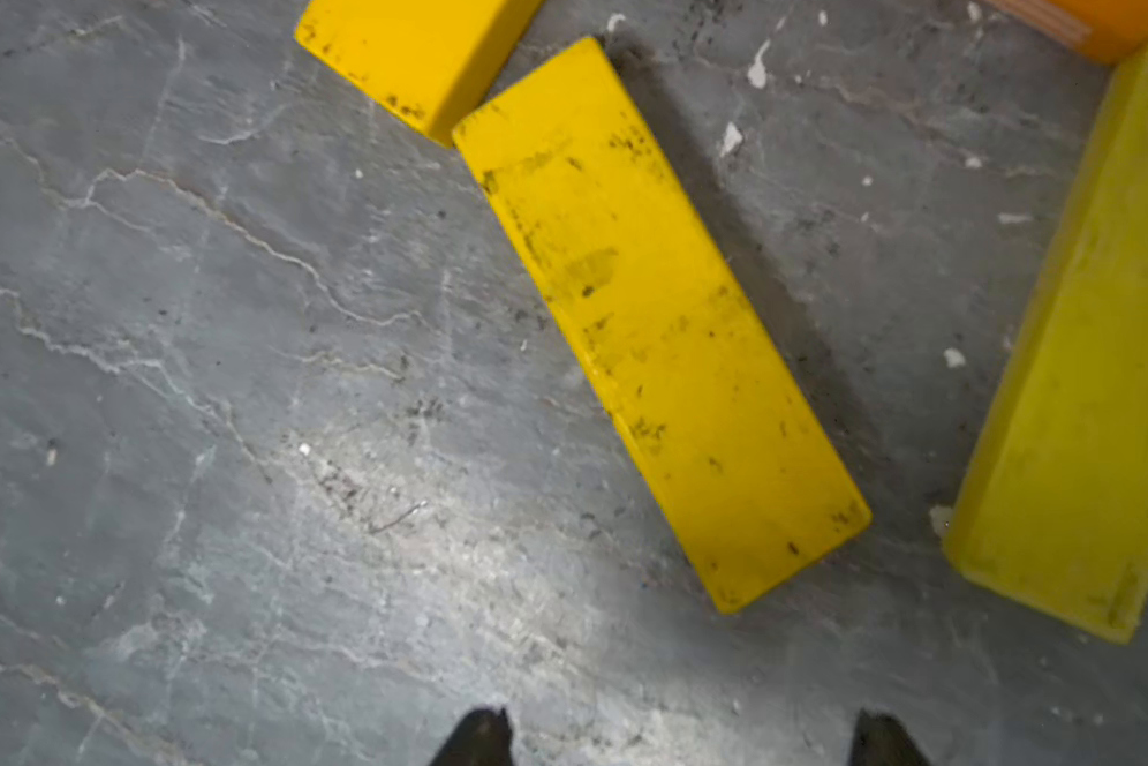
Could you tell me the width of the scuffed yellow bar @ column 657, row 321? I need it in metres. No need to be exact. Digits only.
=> 0.03
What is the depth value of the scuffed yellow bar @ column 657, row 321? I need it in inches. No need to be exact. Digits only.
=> 5
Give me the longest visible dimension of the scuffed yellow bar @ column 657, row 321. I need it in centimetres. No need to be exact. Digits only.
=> 9
